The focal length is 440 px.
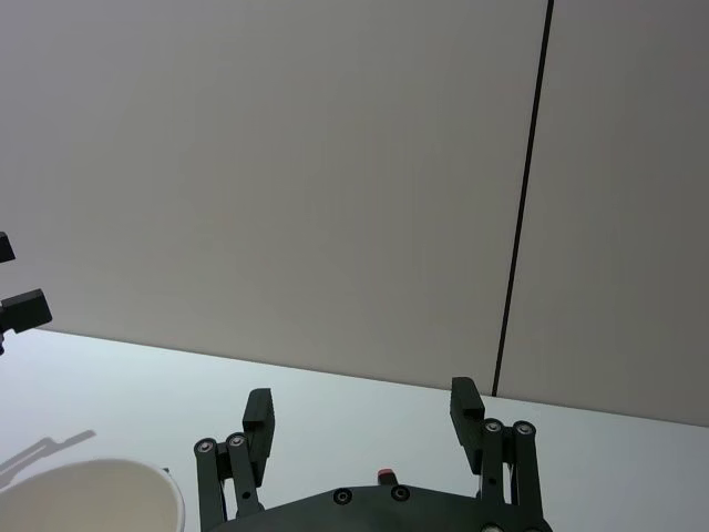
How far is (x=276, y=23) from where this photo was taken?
0.357m

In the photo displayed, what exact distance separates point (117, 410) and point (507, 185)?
406 mm

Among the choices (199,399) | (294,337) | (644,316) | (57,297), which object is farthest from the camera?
(57,297)

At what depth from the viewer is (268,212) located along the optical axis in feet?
1.373

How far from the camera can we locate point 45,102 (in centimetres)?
43.6

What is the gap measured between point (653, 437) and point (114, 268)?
556 millimetres

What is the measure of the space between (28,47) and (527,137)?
47.2 centimetres

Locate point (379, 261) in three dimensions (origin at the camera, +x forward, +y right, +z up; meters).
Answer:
(0.407, 0.026, 0.005)

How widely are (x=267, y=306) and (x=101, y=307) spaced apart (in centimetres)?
21.7

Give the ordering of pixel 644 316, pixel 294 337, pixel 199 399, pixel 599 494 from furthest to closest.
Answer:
pixel 294 337 > pixel 199 399 > pixel 644 316 > pixel 599 494

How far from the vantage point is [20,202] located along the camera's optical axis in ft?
1.597

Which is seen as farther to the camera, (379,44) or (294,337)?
(294,337)

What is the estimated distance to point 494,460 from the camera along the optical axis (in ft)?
0.415

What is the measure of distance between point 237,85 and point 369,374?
0.304m

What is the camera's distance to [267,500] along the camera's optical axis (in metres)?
0.316

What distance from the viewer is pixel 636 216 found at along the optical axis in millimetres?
338

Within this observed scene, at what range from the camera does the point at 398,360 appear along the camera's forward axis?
0.439 metres

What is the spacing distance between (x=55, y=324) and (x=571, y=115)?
1.982 feet

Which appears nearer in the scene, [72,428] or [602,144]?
[602,144]

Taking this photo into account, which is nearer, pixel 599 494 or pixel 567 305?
pixel 599 494

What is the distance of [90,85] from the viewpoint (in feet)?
1.373

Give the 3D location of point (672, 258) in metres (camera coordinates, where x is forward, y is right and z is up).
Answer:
(0.342, 0.254, 0.006)

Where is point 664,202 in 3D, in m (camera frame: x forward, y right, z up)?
(0.330, 0.239, 0.049)
